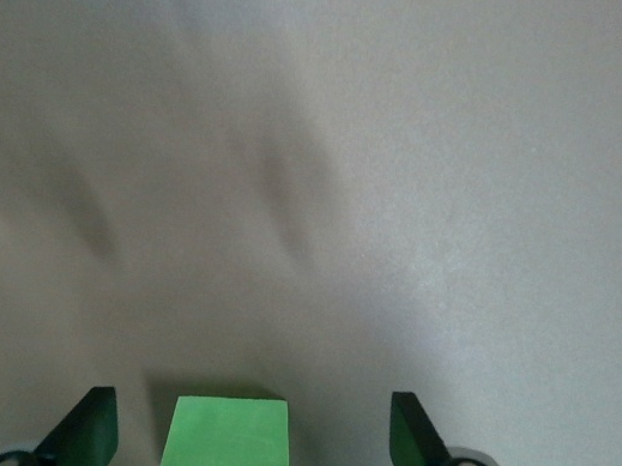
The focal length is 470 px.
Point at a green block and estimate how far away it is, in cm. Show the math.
Pixel: (225, 461)
Opposite edges: (162, 458), (289, 458)
Span in the image = 289 − 162 = 127 px
Physical span ≈ 5.6 cm
Distance from the camera = focal length × physical span ÷ span in the image = 470 × 5.6 ÷ 127 = 20.7 cm
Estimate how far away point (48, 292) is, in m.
0.235
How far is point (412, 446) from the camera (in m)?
0.123
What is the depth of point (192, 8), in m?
0.192
